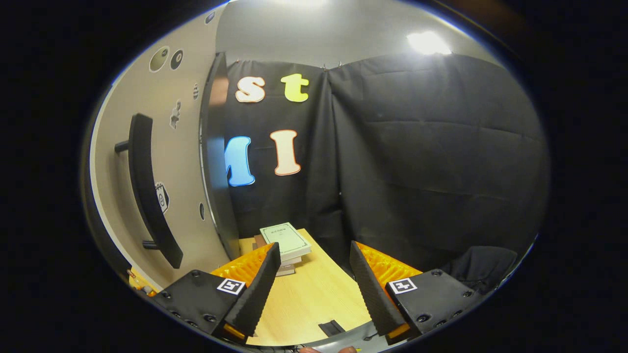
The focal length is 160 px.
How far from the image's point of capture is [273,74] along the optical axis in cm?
77.6

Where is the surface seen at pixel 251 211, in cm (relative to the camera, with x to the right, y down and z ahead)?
(-36.6, 20.3, 84.2)

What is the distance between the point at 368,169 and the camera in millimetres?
833

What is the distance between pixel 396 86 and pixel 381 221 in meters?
0.870

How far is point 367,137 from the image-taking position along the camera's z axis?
809mm

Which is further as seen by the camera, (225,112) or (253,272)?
(225,112)

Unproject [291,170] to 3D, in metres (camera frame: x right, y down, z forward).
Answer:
(-0.142, -0.065, 0.945)

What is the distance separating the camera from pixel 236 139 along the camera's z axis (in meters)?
0.728

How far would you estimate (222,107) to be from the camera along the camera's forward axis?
0.473 m

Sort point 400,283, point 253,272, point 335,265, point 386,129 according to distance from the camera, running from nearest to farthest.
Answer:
point 400,283, point 253,272, point 335,265, point 386,129

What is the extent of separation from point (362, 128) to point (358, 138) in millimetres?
73

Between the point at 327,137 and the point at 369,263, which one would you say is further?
the point at 327,137

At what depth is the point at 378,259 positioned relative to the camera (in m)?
0.104

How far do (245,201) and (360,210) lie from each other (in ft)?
2.192

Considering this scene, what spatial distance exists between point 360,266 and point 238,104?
3.098 feet

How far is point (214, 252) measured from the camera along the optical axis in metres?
0.283

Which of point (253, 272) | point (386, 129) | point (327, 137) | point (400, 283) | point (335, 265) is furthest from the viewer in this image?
point (327, 137)

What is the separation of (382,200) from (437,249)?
481 millimetres

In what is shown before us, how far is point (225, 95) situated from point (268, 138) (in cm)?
39.0

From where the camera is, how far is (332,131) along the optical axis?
94.7cm

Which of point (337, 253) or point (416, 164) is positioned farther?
point (337, 253)

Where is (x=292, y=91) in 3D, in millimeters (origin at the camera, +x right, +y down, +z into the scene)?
(-147, -661, 869)

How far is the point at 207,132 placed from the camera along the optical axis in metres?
0.304
